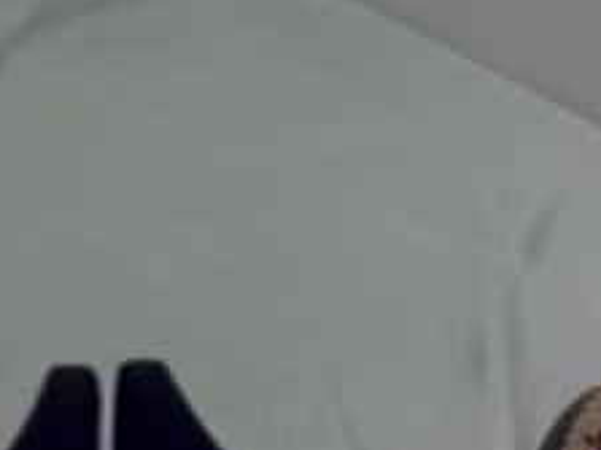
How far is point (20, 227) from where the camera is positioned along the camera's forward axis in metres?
0.404

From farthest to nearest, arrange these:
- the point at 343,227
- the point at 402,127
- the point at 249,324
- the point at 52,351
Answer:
the point at 402,127 > the point at 343,227 > the point at 249,324 > the point at 52,351

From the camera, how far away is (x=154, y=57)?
531 millimetres

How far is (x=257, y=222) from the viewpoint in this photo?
0.473 metres

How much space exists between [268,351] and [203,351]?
0.094ft

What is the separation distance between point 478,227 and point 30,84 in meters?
0.241

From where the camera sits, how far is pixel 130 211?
1.440ft

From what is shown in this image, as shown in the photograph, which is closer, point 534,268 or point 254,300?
point 254,300

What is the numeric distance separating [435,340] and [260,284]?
0.086 metres

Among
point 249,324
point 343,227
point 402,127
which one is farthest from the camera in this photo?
point 402,127

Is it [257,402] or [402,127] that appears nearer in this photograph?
[257,402]

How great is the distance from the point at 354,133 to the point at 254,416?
21.6 centimetres

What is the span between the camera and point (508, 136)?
63.8cm

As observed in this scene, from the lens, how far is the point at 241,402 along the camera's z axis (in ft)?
1.277

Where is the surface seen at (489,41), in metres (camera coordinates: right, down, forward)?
(0.129, -0.120, 0.690)

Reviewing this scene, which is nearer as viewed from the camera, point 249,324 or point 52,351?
point 52,351

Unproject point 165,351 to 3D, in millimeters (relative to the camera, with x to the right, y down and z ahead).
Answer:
(-50, 48, 392)

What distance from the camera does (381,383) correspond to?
1.416 feet

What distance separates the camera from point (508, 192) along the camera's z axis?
0.590 m

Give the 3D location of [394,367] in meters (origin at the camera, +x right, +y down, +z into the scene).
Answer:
(0.041, 0.061, 0.442)

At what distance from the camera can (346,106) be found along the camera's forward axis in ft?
1.894

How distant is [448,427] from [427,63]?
295mm

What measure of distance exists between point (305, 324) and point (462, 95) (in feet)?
0.870
